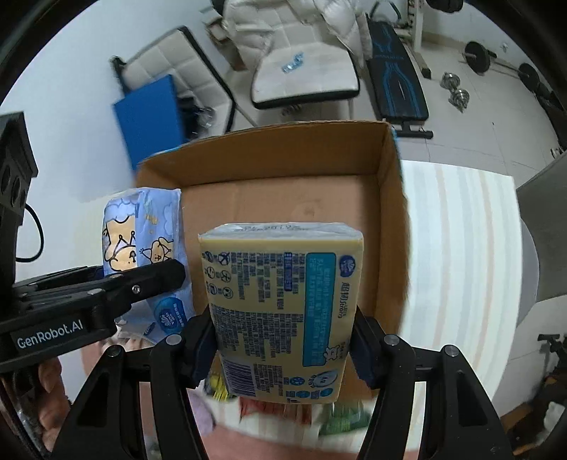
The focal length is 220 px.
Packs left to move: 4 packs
From this vantage point, how far off is the yellow tissue pack at x=284, y=304, in inches? 3.1
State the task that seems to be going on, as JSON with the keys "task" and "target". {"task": "moving packaged items with grippers, apparently into or out of a box", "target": "open cardboard box"}
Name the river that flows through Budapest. The Danube flows through Budapest.
For this image, determine the depth of the spot at pixel x=434, y=354. I need it in inches. 2.5
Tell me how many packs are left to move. There are 4 packs left to move.
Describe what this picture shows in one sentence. A black gripper holds a pale yellow package with blue print over an open cardboard box on a striped surface, while a second black gripper holds a blue cartoon-printed pack to the left, with chairs and gym equipment in the background.
closest to cam between the bench at x=397, y=76 and the spot at pixel x=455, y=217? spot at pixel x=455, y=217
Say which is nearer to the lens: the spot at pixel x=409, y=93 or the spot at pixel x=452, y=216. spot at pixel x=452, y=216
